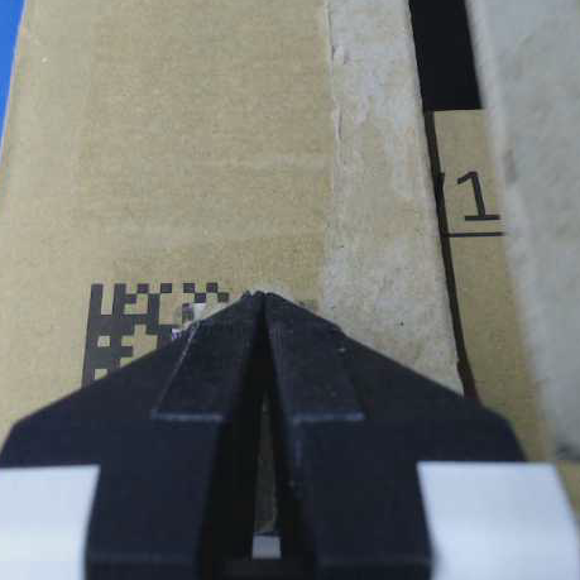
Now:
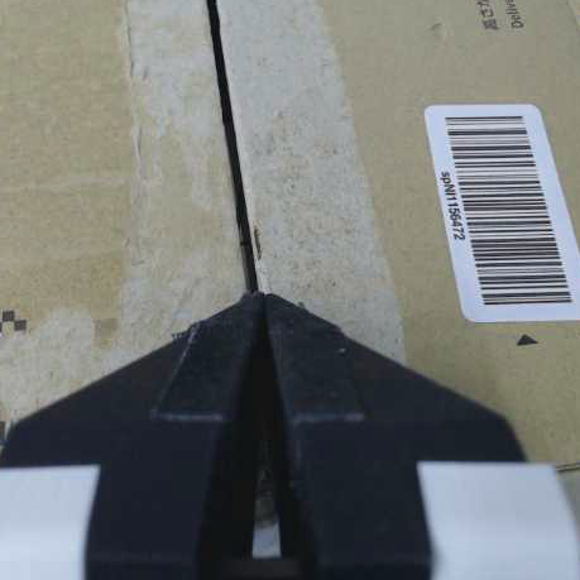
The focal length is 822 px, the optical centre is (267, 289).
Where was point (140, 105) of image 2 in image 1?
[341, 90]
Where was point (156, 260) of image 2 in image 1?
[356, 246]
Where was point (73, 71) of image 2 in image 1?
[274, 51]
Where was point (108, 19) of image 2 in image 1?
[308, 1]
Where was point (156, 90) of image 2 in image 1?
[356, 76]
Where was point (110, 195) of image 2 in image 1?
[311, 177]
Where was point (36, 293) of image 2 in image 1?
[238, 268]
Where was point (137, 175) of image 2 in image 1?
[337, 159]
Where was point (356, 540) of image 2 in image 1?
on the gripper
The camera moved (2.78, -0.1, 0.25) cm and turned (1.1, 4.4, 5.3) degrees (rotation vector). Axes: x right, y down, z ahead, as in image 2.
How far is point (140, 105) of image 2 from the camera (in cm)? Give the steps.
Match in image 1: (341, 90)
Lens distortion: small
With the camera's turn undone = (341, 90) rotated by (-1.1, -4.4, -5.3) degrees = (260, 104)
Parallax in x = 260 - 140 = 120 px
Pixels from centre = 260 - 267 = -7 px
Depth = (focal length * move right - pixels from centre * move ahead) / parallax = (822 * 2.78 - (-7) * 0.25) / 120 = (2285.16 - (-1.75)) / 120 = 2286.91 / 120 = 19.1 cm
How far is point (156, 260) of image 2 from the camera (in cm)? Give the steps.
Match in image 1: (356, 246)
Lens distortion: small
With the camera's turn undone = (356, 246) rotated by (-1.1, -4.4, -5.3) degrees = (289, 257)
Parallax in x = 289 - 156 = 133 px
Pixels from centre = 289 - 267 = 22 px
Depth = (focal length * move right - pixels from centre * move ahead) / parallax = (822 * 2.78 - 22 * 0.25) / 133 = (2285.16 - 5.5) / 133 = 2279.66 / 133 = 17.1 cm
